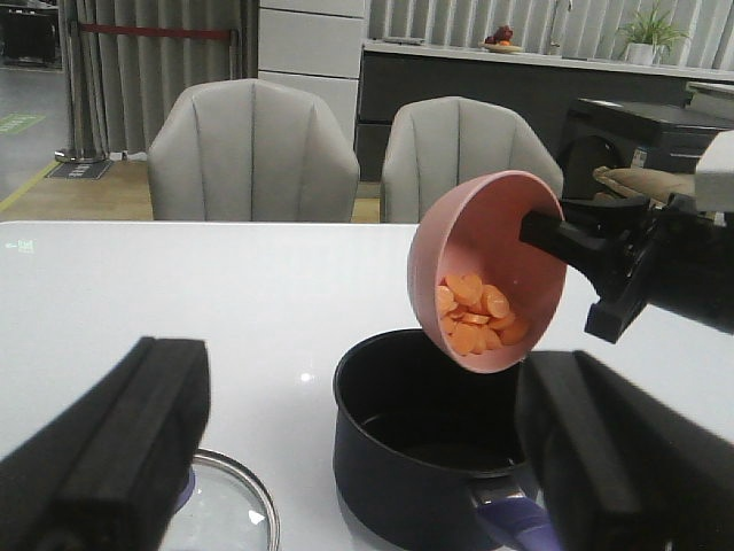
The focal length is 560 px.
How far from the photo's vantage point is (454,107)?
146.8cm

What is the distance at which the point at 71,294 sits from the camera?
673 millimetres

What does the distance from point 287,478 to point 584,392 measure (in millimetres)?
394

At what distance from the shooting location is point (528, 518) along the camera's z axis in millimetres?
309

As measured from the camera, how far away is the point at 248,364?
575mm

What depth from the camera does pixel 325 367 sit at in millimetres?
581

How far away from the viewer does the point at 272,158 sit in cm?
137.8

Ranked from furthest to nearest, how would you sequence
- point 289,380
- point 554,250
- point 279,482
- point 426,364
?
point 289,380 → point 426,364 → point 279,482 → point 554,250

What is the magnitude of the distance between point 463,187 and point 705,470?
288 mm

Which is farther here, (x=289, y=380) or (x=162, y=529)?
(x=289, y=380)

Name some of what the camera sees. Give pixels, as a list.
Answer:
- glass lid [228,510]

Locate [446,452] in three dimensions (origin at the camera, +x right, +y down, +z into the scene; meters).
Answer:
(0.067, 0.173, 0.481)

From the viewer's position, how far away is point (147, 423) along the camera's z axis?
0.265 ft

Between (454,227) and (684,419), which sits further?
(454,227)

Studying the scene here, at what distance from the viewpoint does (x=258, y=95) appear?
54.05 inches

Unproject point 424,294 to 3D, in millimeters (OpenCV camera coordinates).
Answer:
(34, 26, 333)

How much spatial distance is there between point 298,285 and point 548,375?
0.66 m
